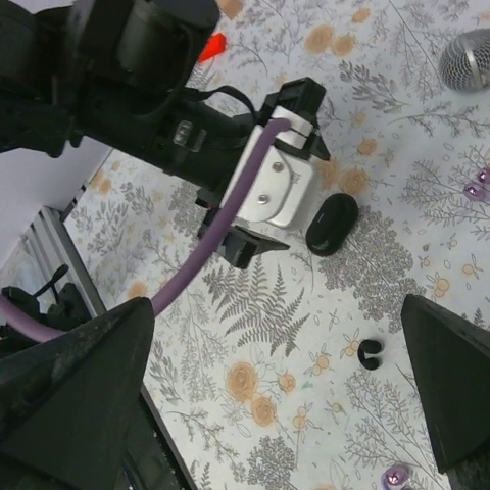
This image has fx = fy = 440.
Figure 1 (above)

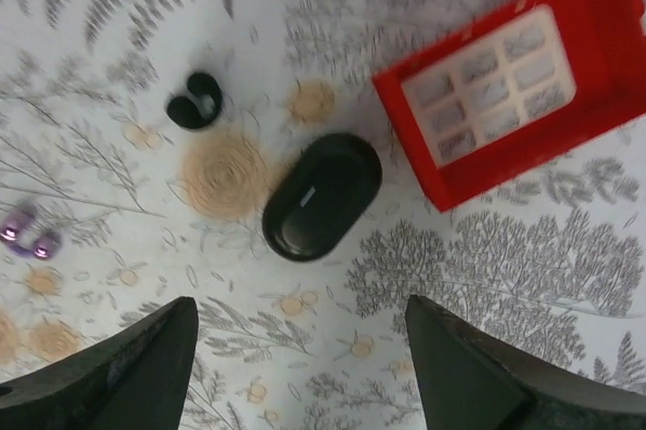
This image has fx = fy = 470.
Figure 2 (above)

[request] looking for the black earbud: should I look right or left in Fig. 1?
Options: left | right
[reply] right
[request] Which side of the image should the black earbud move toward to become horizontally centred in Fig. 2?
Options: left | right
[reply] right
